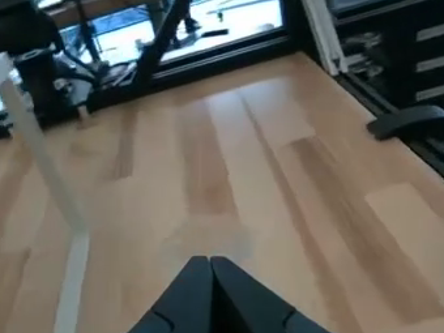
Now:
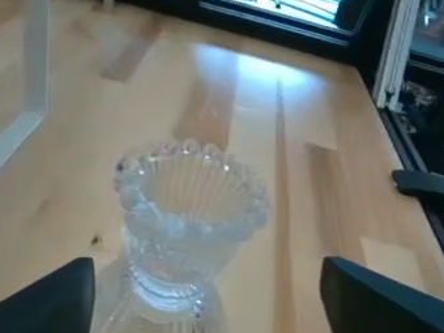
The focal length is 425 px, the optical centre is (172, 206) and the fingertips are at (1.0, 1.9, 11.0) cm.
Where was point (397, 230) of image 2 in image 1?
[389, 172]
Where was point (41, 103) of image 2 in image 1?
[82, 226]
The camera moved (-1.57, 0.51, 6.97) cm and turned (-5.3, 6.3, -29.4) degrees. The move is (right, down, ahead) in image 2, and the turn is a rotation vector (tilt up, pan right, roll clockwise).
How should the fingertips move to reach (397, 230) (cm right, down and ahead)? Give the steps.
Same point in image 1: (389, 172)
Lens distortion: small
With the camera's turn undone = (389, 172) rotated by (5.3, -6.3, 29.4) degrees = (334, 231)
Disparity in x = 334 - 397 = -63 px
Pixels from centre = 334 - 172 = 162 px
Depth = (focal length · move right - pixels from centre · move ahead) / disparity = (425 · (-1.57) - 162 · 6.97) / (-63) = (-667.25 - 1129.14) / (-63) = -1796.39 / (-63) = 28.5 cm
Right of the camera ≈ 15.2 cm
Down from the camera ≈ 1.6 cm
From the fingertips = (right, down, depth) - fingertips = (15.2, 1.6, 28.5) - (1.0, 1.9, 11.0) = (14.2, -0.3, 17.5) cm
Between the fingers? no
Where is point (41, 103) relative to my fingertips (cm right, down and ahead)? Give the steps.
Same point in image 1: (82, 226)
Lens distortion: small
With the camera's turn undone = (82, 226) rotated by (5.3, -6.3, 29.4) degrees = (45, 128)
Disparity in y = 128 - 103 = 25 px
Pixels from centre = 128 - 206 = -78 px
Depth = (focal length · move down - pixels from centre · move ahead) / disparity = (425 · 0.51 - (-78) · 6.97) / 25 = (216.75 - (-543.66)) / 25 = 760.41 / 25 = 30.4 cm
Right of the camera = (x - centre x) · depth / focal length = (41 - 172) · 30.4 / 425 = -9.4 cm
Down from the camera = (y - centre y) · depth / focal length = (103 - 206) · 30.4 / 425 = -7.4 cm
From the fingertips = (right, down, depth) - fingertips = (-9.4, -7.4, 30.4) - (1.0, 1.9, 11.0) = (-10.4, -9.3, 19.4) cm
Between the fingers? no
